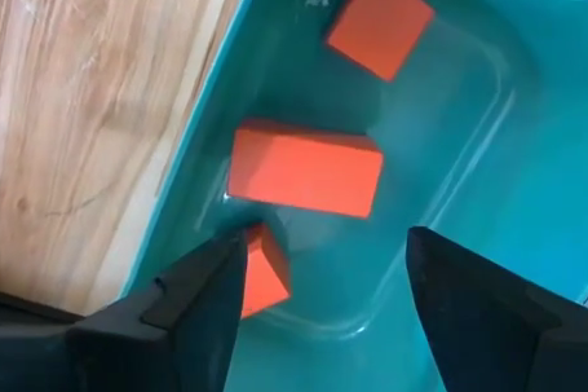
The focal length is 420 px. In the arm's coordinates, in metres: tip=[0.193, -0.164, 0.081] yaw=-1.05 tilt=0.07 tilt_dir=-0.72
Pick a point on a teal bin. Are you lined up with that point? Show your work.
Teal bin: pixel (552, 132)
Going straight down, the gripper lands at: (311, 171)
Offset right in the picture ≈ 0.104 m
Offset up in the picture ≈ 0.013 m
Picture right, in the arm's axes = (cos(yaw), sin(yaw)) = (cos(-1.05), sin(-1.05)) = (0.498, -0.867)
Picture up, in the arm's axes = (-sin(yaw), cos(yaw)) = (0.867, 0.498)
Move = offset right × picture right + offset up × picture up = 0.104 × (0.498, -0.867) + 0.013 × (0.867, 0.498) = (0.063, -0.084) m
Target = tip + move = (0.193, -0.164) + (0.063, -0.084) = (0.256, -0.248) m
Distance to move = √(0.063² + (-0.084)²) = 0.105 m
Lined up (within 0.02 m)? 0.105 ≥ 0.02, so no
